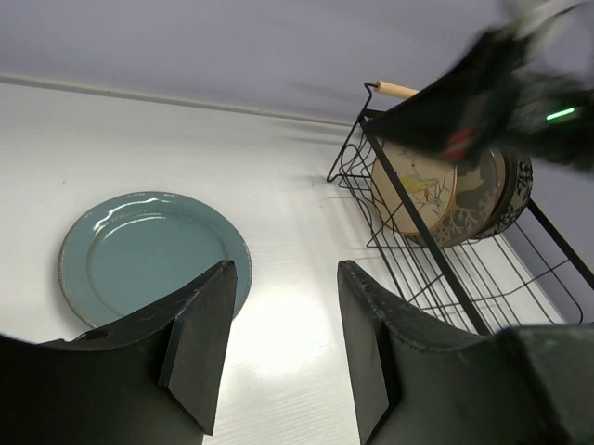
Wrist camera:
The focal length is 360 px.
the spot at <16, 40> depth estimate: 0.507 metres
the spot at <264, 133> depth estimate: 0.700 metres
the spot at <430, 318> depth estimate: 0.086 metres
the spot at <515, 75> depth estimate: 0.248 metres
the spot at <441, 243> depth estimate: 0.623 metres
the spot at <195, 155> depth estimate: 0.587 metres
